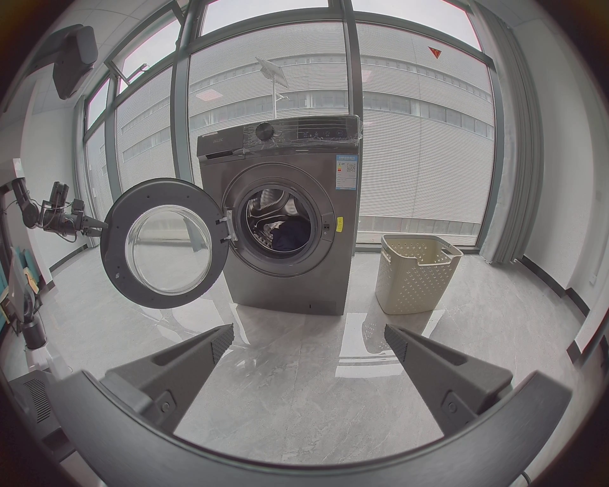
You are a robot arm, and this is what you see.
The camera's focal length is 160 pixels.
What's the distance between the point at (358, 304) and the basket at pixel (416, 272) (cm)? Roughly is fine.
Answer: 36 cm
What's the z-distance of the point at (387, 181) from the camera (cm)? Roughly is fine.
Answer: 114 cm
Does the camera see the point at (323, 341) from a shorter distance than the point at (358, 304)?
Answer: Yes
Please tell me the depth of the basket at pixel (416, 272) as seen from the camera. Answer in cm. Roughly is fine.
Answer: 62 cm
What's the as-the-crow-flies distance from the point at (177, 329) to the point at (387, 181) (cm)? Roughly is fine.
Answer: 165 cm
